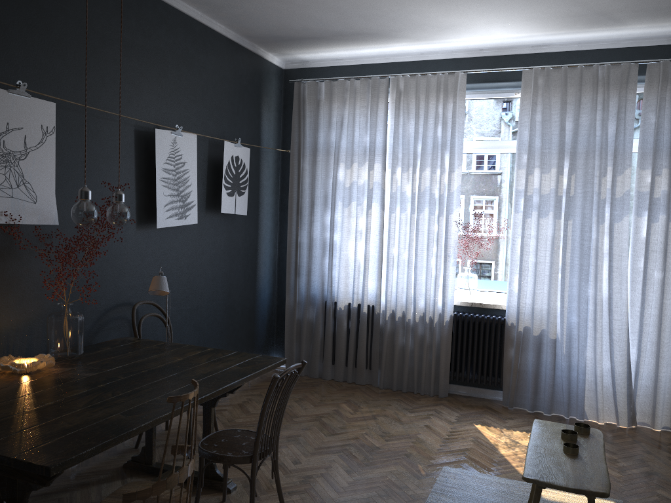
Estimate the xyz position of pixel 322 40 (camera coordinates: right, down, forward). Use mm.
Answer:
(-107, -1846, 4863)

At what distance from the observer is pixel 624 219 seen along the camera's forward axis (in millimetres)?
4455

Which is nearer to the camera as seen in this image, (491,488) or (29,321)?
(29,321)

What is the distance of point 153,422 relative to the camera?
7.17ft

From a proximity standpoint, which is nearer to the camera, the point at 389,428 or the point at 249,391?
the point at 389,428

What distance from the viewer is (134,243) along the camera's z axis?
12.6 ft

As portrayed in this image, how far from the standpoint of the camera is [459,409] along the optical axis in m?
4.74

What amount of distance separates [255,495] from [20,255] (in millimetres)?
1736

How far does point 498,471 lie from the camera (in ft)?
11.7

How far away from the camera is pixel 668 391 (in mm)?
4422

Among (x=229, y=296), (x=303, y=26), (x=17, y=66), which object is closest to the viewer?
(x=17, y=66)

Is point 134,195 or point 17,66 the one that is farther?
point 134,195

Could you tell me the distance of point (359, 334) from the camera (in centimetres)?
529

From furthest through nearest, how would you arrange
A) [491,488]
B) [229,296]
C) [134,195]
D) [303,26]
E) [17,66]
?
[229,296] → [303,26] → [134,195] → [491,488] → [17,66]

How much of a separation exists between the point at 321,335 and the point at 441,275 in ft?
4.21

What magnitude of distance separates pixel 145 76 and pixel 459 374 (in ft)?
11.3

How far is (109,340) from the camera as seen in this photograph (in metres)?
3.49

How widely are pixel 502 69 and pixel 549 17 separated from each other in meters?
0.64

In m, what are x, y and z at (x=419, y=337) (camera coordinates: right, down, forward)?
(0.73, 0.67, 5.09)

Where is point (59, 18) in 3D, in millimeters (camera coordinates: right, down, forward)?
(-1513, -1327, 3183)

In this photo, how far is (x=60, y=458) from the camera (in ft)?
5.96

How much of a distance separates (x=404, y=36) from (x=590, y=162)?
177cm

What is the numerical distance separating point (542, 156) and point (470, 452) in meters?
2.36
